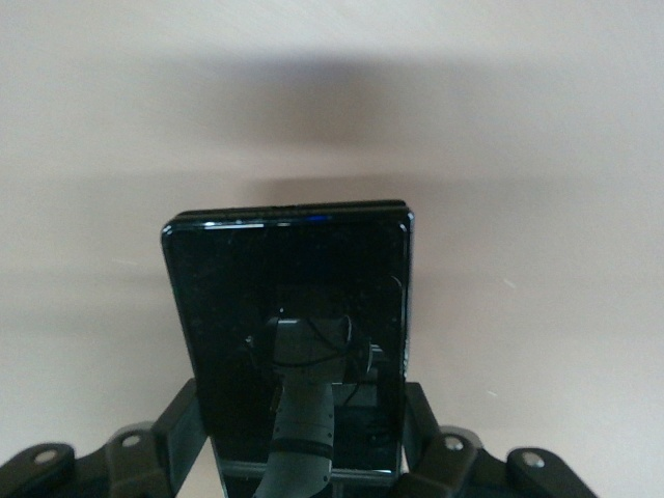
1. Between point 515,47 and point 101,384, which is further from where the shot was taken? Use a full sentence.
Comparing how far point 101,384 and point 515,47 are from the camera, the farther is point 101,384.
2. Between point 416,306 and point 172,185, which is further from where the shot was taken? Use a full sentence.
Comparing how far point 172,185 and point 416,306 are from the camera, the farther is point 416,306.
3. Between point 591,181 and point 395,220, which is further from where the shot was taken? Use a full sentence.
Comparing how far point 395,220 and point 591,181 are from the camera, the farther is point 591,181.
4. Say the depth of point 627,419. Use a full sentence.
Along the camera's viewing axis, point 627,419 is 0.25 m out.
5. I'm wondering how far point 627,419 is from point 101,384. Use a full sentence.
Measured point to point, point 101,384 and point 627,419 are 0.32 m apart.
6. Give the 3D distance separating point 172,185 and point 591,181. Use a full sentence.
Measured point to point, point 172,185 and point 591,181 are 0.19 m apart.
